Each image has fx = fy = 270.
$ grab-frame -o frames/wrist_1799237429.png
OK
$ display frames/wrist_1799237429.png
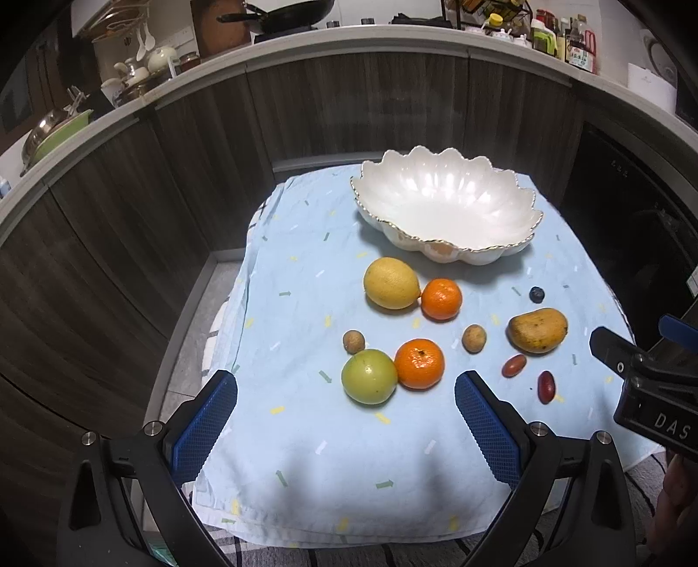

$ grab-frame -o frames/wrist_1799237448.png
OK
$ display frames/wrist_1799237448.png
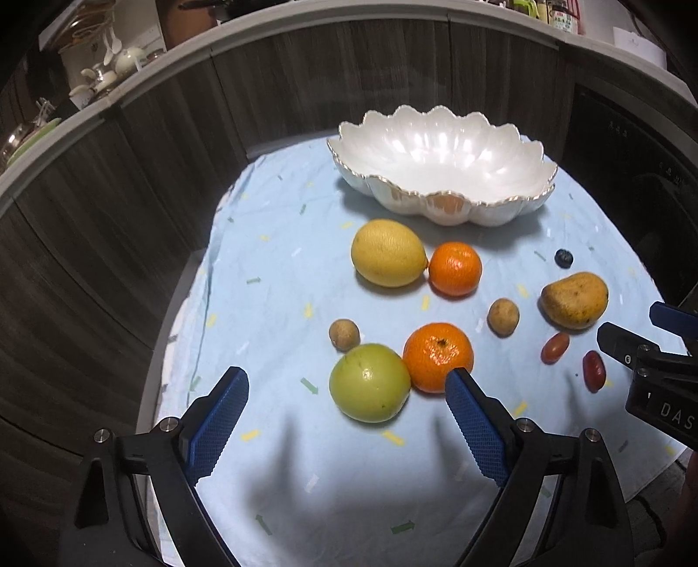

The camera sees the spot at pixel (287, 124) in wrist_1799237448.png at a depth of 59.5 cm.
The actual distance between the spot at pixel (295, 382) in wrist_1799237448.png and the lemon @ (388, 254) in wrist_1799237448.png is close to 11.7 cm.
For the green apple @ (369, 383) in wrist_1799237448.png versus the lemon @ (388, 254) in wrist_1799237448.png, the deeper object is the lemon.
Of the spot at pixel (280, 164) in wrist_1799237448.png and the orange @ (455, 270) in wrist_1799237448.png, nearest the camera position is the orange @ (455, 270) in wrist_1799237448.png.
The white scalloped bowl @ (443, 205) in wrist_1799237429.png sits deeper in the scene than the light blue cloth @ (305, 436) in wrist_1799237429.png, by 19.1 cm.
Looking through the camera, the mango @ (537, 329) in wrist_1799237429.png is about 22.5 cm away.
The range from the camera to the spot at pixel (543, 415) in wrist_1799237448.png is 13.9 cm.
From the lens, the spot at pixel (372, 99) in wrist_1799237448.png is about 54.3 cm away.
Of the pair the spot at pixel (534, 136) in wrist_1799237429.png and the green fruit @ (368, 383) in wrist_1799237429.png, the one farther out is the spot at pixel (534, 136) in wrist_1799237429.png.
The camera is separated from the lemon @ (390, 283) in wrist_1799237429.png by 26.7 cm.
